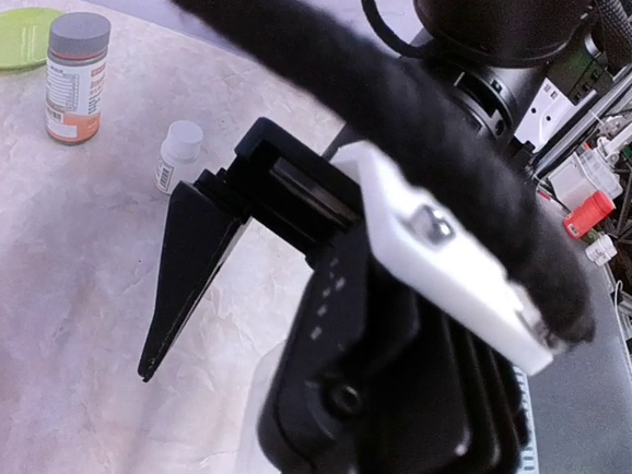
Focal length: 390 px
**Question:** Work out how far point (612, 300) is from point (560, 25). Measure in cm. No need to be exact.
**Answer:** 77

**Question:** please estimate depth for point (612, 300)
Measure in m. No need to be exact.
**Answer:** 0.61

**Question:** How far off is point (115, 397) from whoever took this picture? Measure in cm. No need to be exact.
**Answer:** 21

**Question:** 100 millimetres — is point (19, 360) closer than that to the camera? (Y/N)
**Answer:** N

